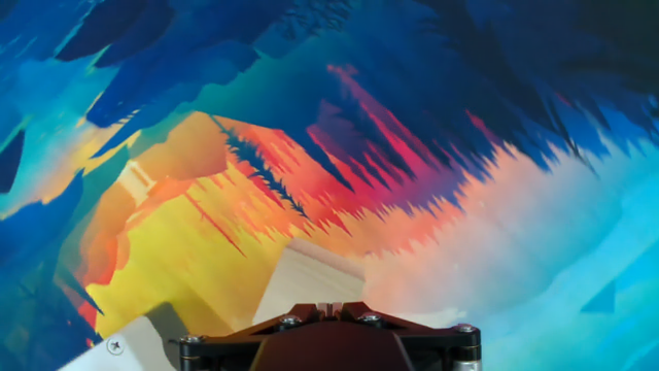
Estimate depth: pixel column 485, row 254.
36.6 centimeters
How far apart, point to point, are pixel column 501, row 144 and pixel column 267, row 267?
20.8 centimeters
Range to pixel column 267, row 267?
37.3 centimeters
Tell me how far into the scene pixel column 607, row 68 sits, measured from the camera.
35.8 centimeters
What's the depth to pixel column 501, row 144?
36.3 centimeters
